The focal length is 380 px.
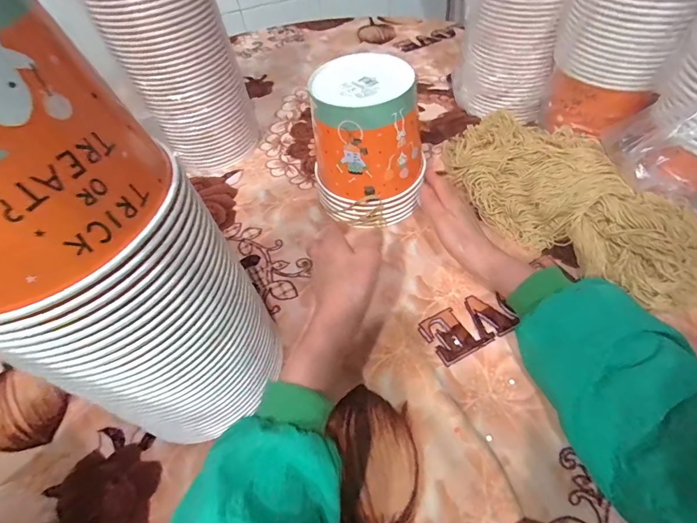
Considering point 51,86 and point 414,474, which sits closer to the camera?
point 51,86

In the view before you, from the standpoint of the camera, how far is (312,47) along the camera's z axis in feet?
3.027

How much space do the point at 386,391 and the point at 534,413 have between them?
14.8cm

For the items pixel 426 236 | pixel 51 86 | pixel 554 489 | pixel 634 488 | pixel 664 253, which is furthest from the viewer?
pixel 426 236

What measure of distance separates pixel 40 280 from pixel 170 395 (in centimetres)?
16.4

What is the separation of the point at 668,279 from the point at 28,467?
66.5 centimetres

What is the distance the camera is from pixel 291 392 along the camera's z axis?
0.319 metres

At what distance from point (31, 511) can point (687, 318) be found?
0.685 meters

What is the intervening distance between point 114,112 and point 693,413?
43.1 cm

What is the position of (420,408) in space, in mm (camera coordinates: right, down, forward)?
(75, 149, 391)

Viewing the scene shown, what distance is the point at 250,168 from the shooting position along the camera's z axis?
2.207 feet

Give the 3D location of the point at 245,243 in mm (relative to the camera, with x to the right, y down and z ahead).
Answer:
(-148, -27, 561)

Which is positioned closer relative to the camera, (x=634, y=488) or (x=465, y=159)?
(x=634, y=488)

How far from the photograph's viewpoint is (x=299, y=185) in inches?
24.75

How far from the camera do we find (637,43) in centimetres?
43.6

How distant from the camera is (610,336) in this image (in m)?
0.329

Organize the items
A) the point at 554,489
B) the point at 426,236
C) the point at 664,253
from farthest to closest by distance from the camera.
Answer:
1. the point at 426,236
2. the point at 664,253
3. the point at 554,489

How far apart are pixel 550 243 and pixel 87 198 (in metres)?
0.481

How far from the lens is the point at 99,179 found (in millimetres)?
202

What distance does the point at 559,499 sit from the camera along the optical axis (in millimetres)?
332

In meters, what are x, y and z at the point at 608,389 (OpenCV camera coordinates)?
(0.226, 0.110, 0.323)

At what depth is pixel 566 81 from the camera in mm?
521
